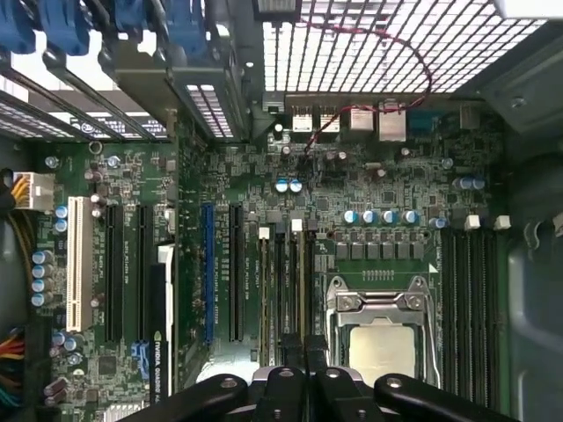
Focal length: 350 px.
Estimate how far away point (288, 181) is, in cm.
23.8
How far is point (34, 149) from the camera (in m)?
0.233
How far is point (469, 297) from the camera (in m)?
0.235
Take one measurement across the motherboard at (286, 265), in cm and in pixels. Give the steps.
Actual span ≈ 30.7 cm
Opposite edges: (35, 272), (495, 260)
Apparent span = √((495 − 35)² + (272 − 260)²) = 460 px
